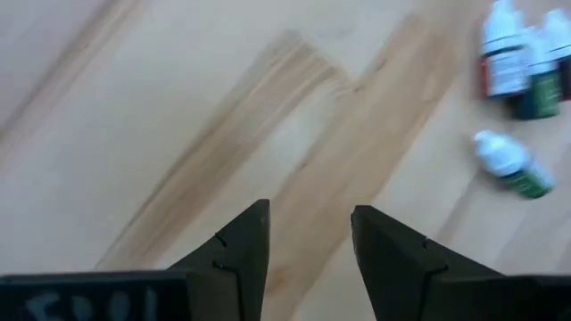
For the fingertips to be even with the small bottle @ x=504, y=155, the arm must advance 42 mm.
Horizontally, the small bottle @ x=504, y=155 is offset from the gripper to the right.
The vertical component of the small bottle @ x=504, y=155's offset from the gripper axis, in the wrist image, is 9 mm up.
